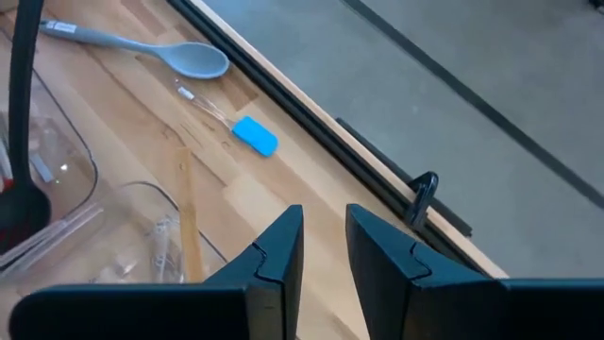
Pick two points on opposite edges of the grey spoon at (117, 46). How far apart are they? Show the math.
Real size ≈ 25.1 cm
Edge pixels: (54, 36), (228, 65)
Size in pixels = √((228 − 54)² + (65 − 36)²) = 176 px
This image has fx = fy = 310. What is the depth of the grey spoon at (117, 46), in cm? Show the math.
Distance from the camera = focal length × real size ÷ size in pixels = 310 × 25.1 ÷ 176 = 44.2 cm
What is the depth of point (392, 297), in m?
0.070
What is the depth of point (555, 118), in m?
1.561
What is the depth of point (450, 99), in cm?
152.1
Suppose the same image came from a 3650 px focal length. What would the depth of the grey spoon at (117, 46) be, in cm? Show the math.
Distance from the camera = focal length × real size ÷ size in pixels = 3650 × 25.1 ÷ 176 = 520.5 cm
